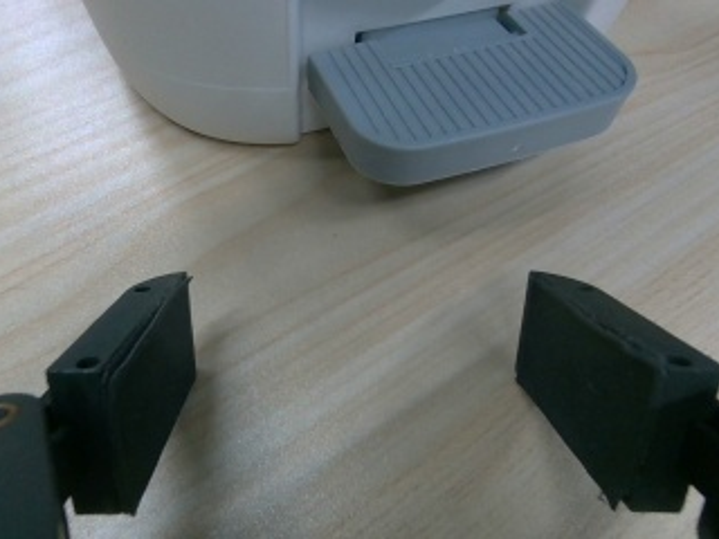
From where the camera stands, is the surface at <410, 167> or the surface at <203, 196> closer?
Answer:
Of the surface at <203, 196> and the surface at <410, 167>, the one nearer the lens is the surface at <410, 167>.
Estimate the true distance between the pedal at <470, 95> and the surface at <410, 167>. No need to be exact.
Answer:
Measured in 3D, the distance from the pedal at <470, 95> to the surface at <410, 167> is 2 cm.
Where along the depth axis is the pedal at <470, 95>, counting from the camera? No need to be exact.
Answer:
Relative to the camera, the pedal at <470, 95> sits at a depth of 11 cm.
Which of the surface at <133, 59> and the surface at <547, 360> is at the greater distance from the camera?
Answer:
Comparing the surface at <133, 59> with the surface at <547, 360>, the object at greater depth is the surface at <133, 59>.
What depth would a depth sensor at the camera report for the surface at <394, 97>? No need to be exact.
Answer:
The image puts the surface at <394, 97> at a depth of 11 cm.
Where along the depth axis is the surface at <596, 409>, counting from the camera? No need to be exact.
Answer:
The surface at <596, 409> is at a depth of 7 cm.
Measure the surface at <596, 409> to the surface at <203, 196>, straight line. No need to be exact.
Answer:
Between the surface at <596, 409> and the surface at <203, 196>, the distance is 10 cm.
